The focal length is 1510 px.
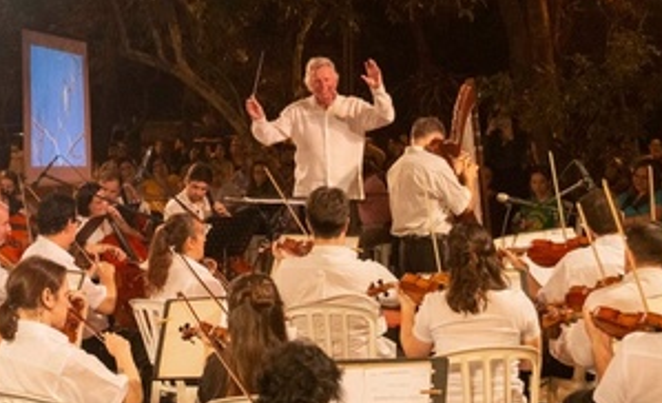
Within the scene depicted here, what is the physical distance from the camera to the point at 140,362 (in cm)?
866

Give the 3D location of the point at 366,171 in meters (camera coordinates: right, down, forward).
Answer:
(0.30, -0.26, 12.97)

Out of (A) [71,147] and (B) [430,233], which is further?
(A) [71,147]

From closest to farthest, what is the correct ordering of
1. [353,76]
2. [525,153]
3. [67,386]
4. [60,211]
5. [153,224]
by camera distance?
[67,386]
[60,211]
[153,224]
[525,153]
[353,76]

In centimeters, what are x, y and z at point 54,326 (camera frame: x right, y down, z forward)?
(-107, 48, 583)

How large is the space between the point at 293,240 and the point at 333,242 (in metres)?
0.95

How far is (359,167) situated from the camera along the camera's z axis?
10.0 metres

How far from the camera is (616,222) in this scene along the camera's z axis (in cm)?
697

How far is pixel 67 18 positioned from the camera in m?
19.3

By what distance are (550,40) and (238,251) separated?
5.25 m

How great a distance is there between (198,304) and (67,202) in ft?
5.47

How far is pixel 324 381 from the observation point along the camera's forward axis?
14.7 feet

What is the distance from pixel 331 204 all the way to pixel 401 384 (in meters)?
2.27

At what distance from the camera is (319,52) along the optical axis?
20.4m

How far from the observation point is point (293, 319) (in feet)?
22.5

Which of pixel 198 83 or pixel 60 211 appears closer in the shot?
pixel 60 211

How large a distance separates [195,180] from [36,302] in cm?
499

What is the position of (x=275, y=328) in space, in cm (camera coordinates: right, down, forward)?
(-21, 48, 575)

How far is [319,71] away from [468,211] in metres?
1.30

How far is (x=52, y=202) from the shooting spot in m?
8.36

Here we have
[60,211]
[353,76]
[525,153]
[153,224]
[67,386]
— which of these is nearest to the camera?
[67,386]

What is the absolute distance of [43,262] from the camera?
5.76 meters

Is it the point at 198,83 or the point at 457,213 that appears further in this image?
the point at 198,83
